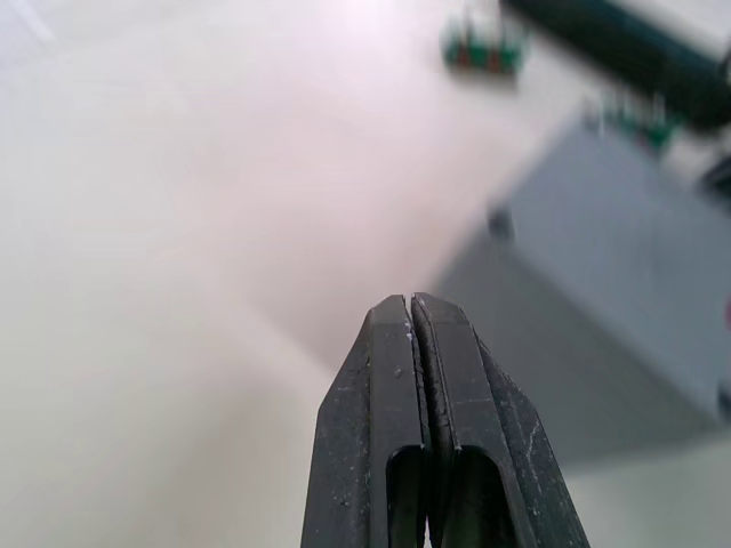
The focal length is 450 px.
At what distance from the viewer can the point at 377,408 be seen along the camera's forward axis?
61mm

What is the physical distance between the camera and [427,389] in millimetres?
66

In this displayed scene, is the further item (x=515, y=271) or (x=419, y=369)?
(x=515, y=271)

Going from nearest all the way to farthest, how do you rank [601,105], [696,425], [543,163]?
[696,425]
[543,163]
[601,105]

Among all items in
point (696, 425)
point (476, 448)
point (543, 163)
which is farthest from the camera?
point (543, 163)

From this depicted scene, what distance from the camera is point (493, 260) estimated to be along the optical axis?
104mm

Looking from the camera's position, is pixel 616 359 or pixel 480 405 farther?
pixel 616 359

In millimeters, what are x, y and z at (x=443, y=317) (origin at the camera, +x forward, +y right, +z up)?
(77, 13, -8)

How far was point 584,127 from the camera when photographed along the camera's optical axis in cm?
13.5

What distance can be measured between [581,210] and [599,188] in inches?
0.51

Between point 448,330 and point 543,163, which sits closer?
point 448,330

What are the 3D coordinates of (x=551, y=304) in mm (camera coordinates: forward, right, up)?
(100, 41, -7)

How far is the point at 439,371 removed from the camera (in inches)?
2.61

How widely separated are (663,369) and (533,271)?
33 mm

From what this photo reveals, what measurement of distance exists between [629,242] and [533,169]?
3.0 cm

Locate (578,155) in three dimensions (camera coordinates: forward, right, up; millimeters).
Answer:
(126, 60, 33)

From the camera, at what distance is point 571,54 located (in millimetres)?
288

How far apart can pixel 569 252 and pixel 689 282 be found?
1.29 inches

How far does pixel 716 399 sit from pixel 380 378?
0.076 meters

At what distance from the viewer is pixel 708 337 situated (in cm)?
9.9

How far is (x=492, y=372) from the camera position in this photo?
0.068 metres

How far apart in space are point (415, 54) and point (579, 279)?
191 millimetres

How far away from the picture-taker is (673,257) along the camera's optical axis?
11.1cm
